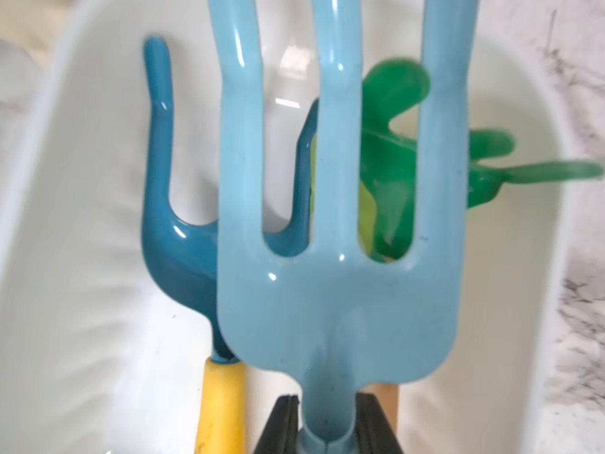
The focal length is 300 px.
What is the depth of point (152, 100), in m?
0.108
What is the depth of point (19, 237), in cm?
8.3
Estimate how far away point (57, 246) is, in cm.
9.7
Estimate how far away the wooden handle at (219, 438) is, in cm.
11.5
